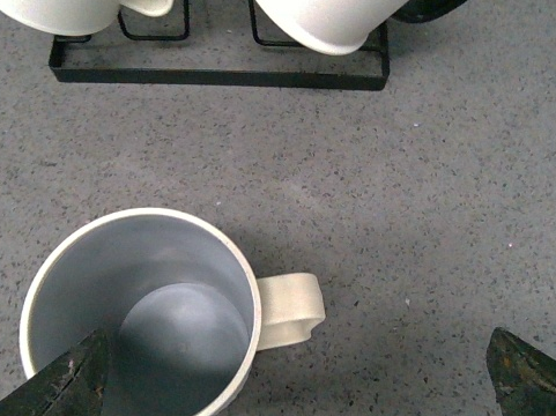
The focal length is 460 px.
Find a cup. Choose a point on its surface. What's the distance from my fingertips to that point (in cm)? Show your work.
Where the fingertips would meet: at (287, 339), depth ≈ 10.0 cm
Cup: at (152, 276), depth ≈ 23.6 cm
Ahead = object depth - fingertip depth = 23.6 - 10.0 = 13.6 cm
Right of the fingertips ≈ -5.9 cm
Down from the fingertips ≈ -0.2 cm
Total distance = √(ahead² + right² + down²) = √(13.6² + (-5.9)² + (-0.2)²) = 14.8 cm
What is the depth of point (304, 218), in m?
0.271
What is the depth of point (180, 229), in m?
0.179
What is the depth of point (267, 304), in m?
0.168
